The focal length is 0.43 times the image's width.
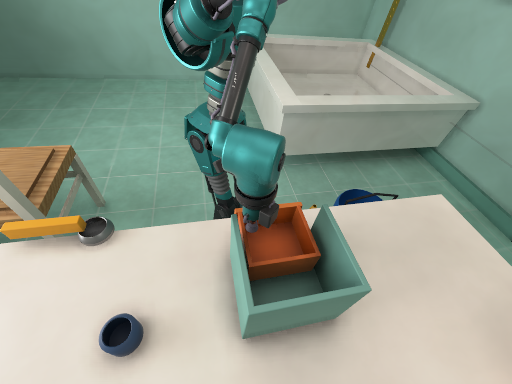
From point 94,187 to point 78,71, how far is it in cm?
223.5

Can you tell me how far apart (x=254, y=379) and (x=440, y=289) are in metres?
0.429

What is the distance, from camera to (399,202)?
0.663 meters

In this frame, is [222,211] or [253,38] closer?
[253,38]

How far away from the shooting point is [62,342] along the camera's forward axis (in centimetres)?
37.4

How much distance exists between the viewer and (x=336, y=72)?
10.152ft

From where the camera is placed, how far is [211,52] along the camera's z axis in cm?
55.2

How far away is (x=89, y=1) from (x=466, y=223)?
139.37 inches

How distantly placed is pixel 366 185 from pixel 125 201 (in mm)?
1960

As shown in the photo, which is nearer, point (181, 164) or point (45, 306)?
point (45, 306)

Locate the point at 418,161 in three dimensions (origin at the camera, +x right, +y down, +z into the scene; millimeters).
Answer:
(1660, -312, 2360)

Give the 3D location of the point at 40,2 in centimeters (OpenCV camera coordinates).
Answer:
(-216.1, -190.0, 231.6)

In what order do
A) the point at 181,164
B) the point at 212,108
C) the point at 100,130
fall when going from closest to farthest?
the point at 212,108 < the point at 181,164 < the point at 100,130

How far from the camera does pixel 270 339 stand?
0.404 metres

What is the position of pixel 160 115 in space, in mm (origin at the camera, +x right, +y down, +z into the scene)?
(-1024, -820, 2477)

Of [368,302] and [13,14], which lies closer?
[368,302]

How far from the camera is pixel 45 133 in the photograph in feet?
6.883

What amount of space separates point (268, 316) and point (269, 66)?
82.58 inches

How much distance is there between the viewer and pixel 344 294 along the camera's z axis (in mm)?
319

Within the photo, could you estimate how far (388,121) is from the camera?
1880 millimetres

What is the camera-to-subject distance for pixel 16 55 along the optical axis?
2.581 m

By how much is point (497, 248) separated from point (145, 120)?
3.222 m

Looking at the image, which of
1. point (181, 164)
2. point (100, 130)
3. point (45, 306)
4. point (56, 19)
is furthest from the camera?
point (56, 19)
